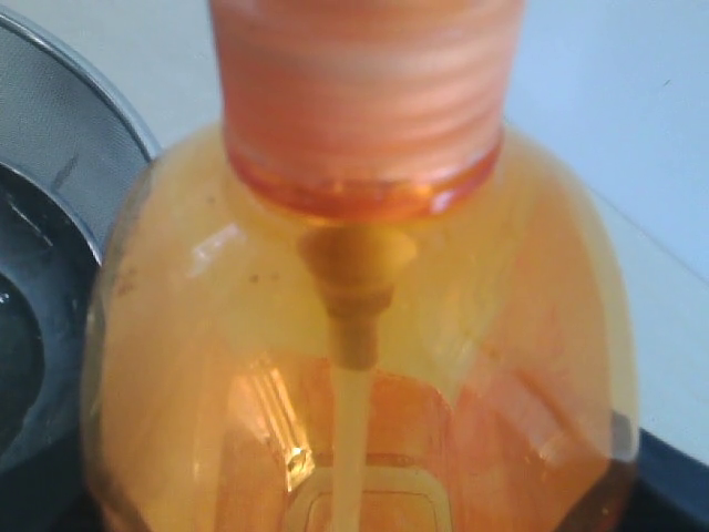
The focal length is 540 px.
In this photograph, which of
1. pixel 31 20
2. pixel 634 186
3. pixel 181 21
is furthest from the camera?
pixel 634 186

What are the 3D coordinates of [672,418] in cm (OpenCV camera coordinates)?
(22.6, 12.4, 38.9)

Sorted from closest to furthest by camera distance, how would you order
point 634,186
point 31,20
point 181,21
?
point 31,20 < point 181,21 < point 634,186

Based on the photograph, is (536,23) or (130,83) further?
(536,23)

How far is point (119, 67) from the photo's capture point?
0.31 meters

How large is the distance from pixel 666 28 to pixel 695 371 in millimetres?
255

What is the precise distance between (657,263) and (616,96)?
15.5 centimetres

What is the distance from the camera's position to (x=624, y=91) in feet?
1.24

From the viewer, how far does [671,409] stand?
1.289 feet

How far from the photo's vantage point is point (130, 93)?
0.31 metres

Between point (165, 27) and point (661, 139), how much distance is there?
1.122 ft

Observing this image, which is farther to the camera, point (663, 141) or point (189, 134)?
point (663, 141)

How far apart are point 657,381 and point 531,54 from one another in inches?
9.95

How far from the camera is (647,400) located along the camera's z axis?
386mm

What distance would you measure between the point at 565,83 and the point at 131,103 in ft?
0.95

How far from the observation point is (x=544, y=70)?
394 millimetres

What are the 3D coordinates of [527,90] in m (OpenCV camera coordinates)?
(0.130, -0.113, 0.408)

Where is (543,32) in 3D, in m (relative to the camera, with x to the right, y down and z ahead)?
(0.131, -0.144, 0.377)

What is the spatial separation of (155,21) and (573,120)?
0.973 ft

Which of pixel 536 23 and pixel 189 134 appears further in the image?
pixel 536 23

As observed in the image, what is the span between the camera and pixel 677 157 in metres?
0.39

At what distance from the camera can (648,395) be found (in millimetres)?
389

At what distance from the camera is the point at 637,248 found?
45.6cm
